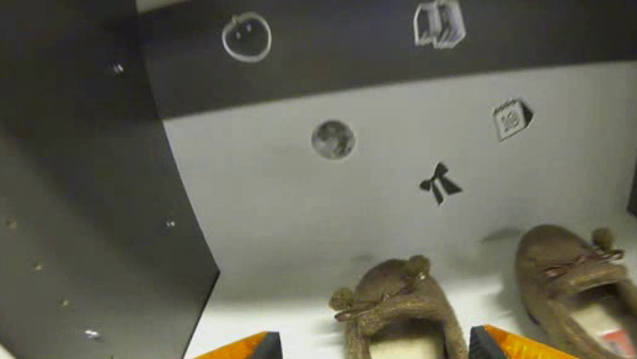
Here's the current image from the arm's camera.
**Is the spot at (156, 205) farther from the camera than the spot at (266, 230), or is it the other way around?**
the spot at (266, 230)

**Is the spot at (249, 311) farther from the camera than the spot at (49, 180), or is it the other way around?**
the spot at (249, 311)

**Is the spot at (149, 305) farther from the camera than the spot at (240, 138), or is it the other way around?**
the spot at (240, 138)

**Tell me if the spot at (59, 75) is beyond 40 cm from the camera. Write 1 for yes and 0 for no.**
0

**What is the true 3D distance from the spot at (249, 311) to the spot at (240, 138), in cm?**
18.9 cm

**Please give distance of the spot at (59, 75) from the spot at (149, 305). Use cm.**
20.5 cm

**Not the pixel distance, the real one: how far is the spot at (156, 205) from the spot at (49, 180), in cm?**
13.3 cm

